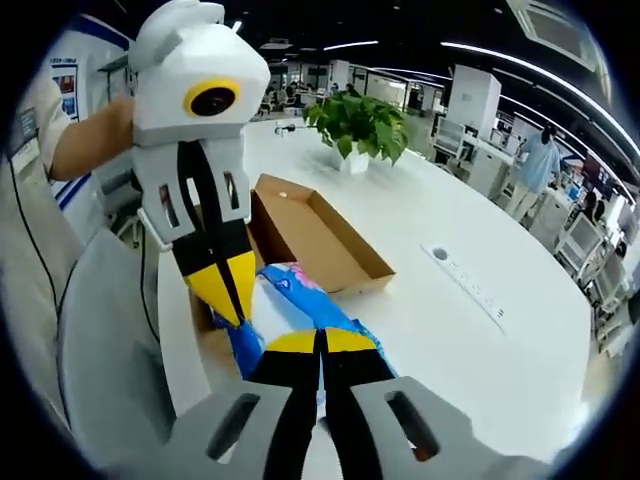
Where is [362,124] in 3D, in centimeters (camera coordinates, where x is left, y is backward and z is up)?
(-12.7, -57.1, 34.2)

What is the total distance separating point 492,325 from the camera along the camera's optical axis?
0.29m

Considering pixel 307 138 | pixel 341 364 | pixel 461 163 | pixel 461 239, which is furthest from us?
pixel 461 163

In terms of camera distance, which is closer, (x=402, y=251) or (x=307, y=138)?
(x=402, y=251)

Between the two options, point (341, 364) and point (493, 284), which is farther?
point (493, 284)

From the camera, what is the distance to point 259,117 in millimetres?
4454

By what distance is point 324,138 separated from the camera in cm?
67.5

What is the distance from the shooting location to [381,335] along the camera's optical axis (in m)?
0.30

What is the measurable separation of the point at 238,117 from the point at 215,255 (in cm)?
8.5

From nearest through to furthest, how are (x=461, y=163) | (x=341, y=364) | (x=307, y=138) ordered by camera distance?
(x=341, y=364), (x=307, y=138), (x=461, y=163)

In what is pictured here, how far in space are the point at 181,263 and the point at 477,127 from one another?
5451 millimetres

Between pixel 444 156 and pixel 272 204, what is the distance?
134.42 inches

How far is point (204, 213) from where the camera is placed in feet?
0.41

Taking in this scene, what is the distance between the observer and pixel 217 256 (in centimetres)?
12.1

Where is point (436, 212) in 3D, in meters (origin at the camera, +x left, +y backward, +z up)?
(-0.360, -0.586, 0.075)

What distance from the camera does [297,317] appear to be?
14.3 centimetres

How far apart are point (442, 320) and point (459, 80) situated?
18.707 ft

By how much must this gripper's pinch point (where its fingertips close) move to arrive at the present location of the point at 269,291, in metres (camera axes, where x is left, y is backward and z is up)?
(0.051, -0.028, 0.013)

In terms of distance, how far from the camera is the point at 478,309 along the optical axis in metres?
0.33

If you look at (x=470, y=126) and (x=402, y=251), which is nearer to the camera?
(x=402, y=251)

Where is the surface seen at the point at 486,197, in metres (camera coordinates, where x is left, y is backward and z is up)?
(-2.251, -2.184, 0.530)

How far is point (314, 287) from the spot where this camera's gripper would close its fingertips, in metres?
0.05

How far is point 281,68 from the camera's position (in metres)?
4.84

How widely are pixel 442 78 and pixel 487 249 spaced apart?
6021 millimetres

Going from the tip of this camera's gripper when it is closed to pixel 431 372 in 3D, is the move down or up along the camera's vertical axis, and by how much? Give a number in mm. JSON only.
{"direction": "down", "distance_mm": 155}

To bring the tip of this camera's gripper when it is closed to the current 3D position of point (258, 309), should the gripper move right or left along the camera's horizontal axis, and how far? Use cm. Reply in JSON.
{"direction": "left", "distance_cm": 5.7}

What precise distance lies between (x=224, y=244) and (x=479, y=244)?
62.9 cm
